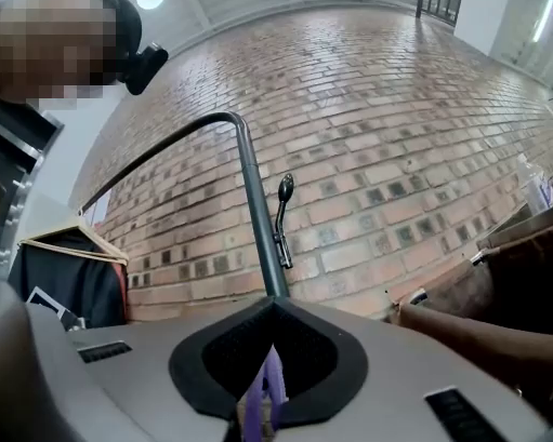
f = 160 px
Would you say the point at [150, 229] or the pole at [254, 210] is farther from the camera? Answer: The farther one is the point at [150, 229].
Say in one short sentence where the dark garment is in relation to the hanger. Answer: The dark garment is hanging on the hanger.
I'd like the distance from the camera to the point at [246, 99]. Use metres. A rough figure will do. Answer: Somewhere near 0.68 meters.
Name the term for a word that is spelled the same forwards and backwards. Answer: A palindrome
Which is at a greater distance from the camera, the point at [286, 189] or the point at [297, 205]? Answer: The point at [297, 205] is the more distant one.
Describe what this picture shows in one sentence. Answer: A wide-angle view from a gripper shows a dark metal rail in front of a brick wall, with a dark garment on a hanger at the left and a brown bag-like item at the right.
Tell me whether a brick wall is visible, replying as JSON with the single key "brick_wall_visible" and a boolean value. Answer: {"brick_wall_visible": true}
